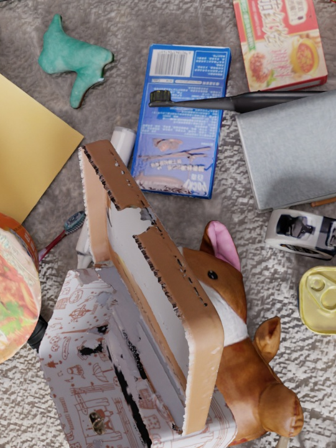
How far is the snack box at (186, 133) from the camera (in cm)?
59.6
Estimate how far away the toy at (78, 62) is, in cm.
63.9
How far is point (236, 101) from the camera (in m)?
0.546
